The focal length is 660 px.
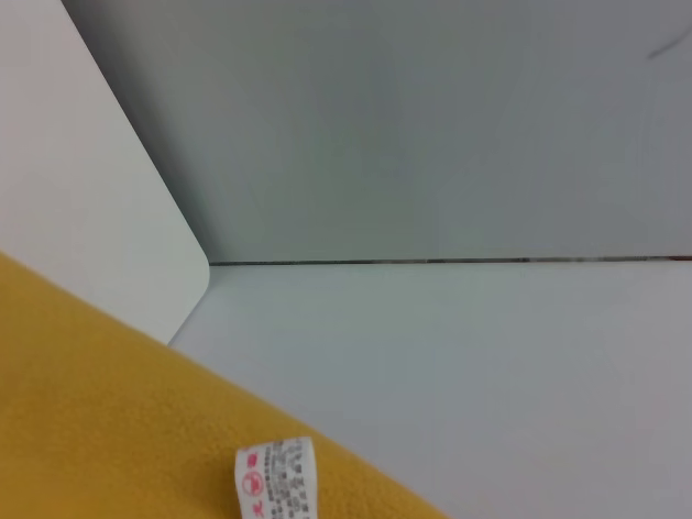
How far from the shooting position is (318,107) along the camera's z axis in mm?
546

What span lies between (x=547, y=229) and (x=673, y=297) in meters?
0.108

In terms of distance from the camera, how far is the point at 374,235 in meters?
0.626

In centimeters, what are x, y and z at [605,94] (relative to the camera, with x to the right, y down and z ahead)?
(17.7, -11.3, 45.6)

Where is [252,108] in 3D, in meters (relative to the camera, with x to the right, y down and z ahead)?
(-0.080, -0.129, 0.571)

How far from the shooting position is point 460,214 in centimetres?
57.3

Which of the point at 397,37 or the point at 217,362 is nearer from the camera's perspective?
the point at 397,37

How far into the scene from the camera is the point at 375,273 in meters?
0.644

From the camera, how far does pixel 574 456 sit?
44.0 cm

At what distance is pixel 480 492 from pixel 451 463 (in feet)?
0.101

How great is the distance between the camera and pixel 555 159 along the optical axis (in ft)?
1.655

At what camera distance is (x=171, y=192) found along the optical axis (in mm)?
685

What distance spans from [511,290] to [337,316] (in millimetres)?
161

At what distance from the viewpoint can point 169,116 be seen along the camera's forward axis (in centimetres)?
61.1

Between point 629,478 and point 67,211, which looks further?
point 67,211

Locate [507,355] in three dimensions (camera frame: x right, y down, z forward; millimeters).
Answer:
(126, 75, 519)

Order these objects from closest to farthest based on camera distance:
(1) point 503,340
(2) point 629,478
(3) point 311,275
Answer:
(2) point 629,478
(1) point 503,340
(3) point 311,275

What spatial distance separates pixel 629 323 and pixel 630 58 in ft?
0.629

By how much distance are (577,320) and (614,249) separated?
7.1cm

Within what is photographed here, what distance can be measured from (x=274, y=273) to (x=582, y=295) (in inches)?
12.30

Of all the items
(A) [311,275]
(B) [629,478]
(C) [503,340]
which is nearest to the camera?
(B) [629,478]

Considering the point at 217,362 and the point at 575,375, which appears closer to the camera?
the point at 575,375

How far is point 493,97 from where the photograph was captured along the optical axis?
1.596 feet
